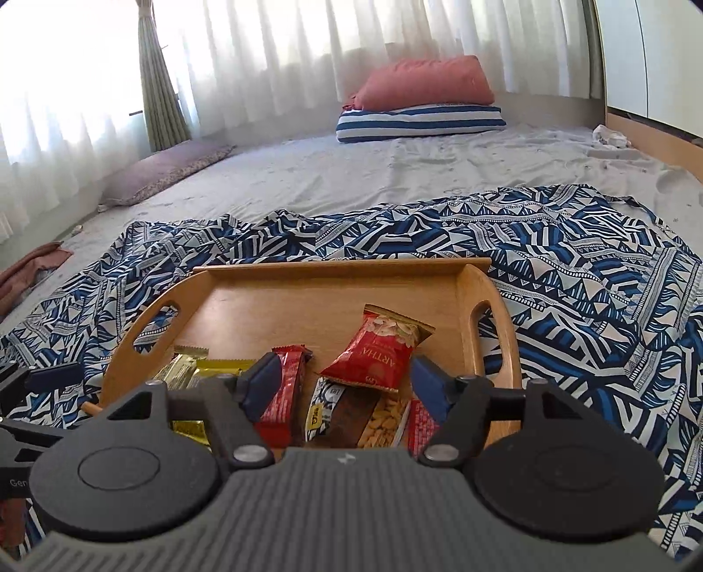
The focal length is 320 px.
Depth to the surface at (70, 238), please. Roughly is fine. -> It's about 93 centimeters away.
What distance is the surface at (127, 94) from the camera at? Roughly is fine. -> Around 124 centimeters.
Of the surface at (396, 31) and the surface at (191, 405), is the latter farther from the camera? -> No
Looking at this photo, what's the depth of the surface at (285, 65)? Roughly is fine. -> Its depth is about 134 centimeters.
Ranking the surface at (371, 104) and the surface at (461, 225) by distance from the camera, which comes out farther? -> The surface at (371, 104) is further away.
